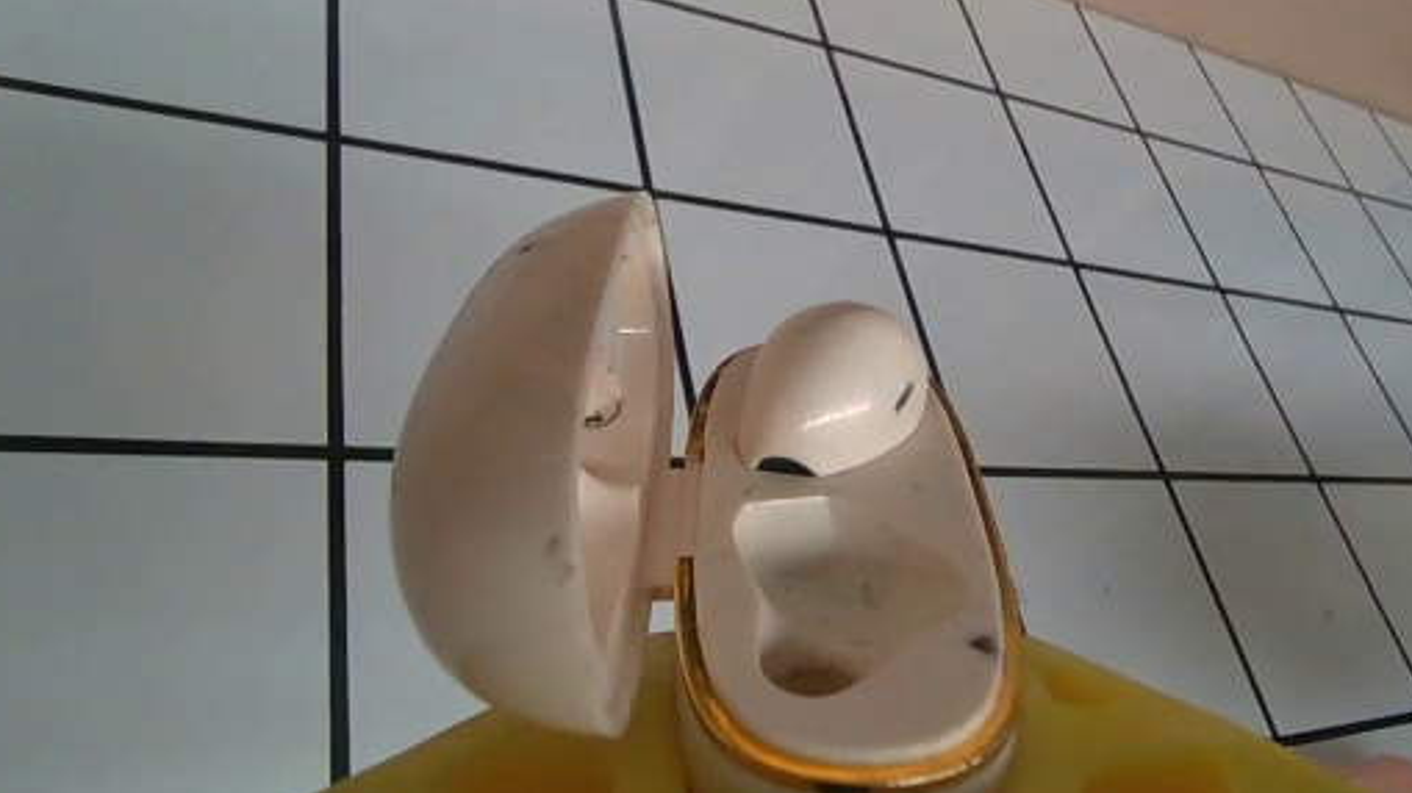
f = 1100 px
[INFO] the lid measured length: 1.4 inches
